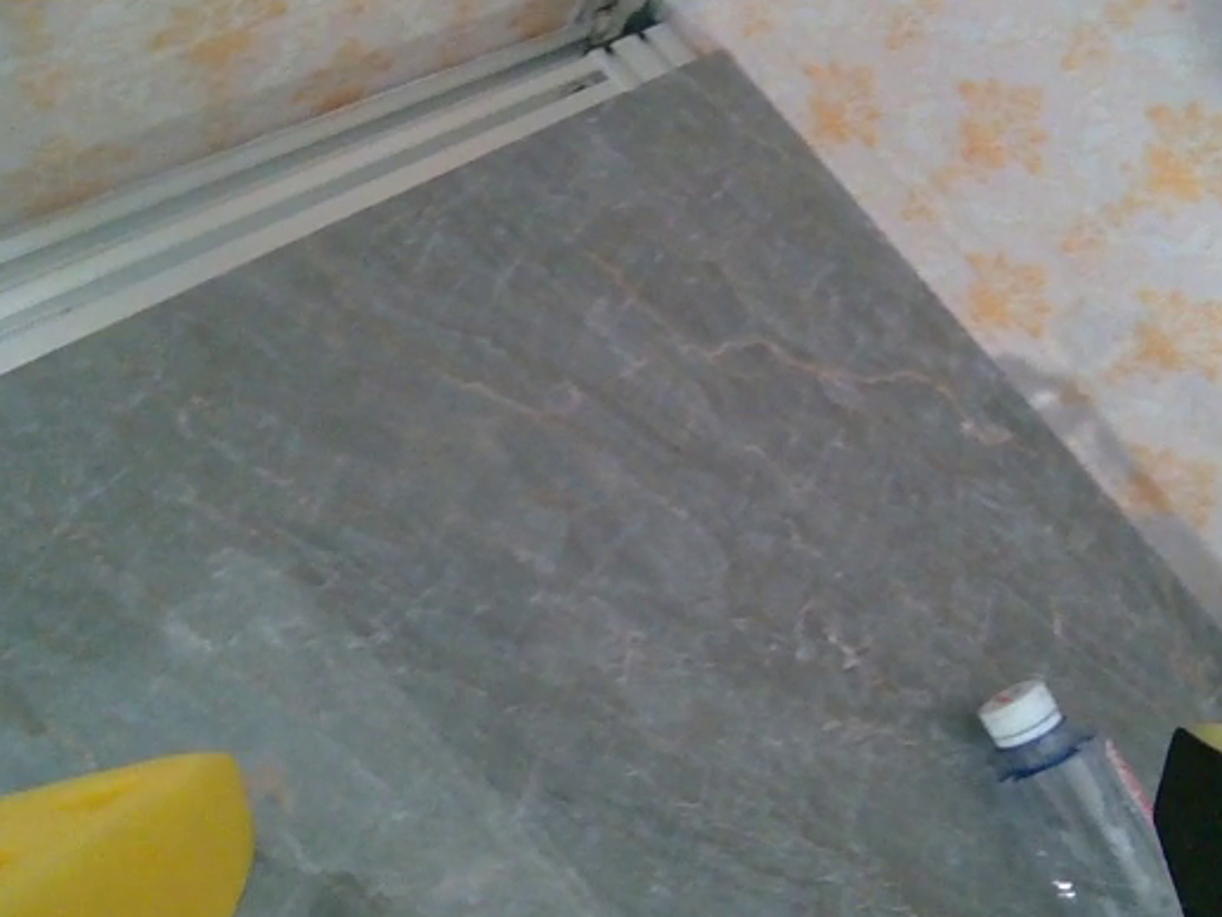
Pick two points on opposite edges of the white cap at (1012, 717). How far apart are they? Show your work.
Physical size ~ 3.2 cm
Opposite edges: (989, 731), (1051, 696)
Apparent size = sqrt((1051 - 989)**2 + (731 - 696)**2) = 71 px
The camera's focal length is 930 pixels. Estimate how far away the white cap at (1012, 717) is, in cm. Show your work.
Distance from the camera = focal length * physical size / apparent size = 930 * 3.2 / 71 = 41.9 cm
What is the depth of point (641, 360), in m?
0.443
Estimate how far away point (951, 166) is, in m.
0.508
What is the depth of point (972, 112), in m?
0.484
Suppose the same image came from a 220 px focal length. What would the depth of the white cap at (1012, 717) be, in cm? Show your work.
Distance from the camera = focal length * physical size / apparent size = 220 * 3.2 / 71 = 9.9 cm
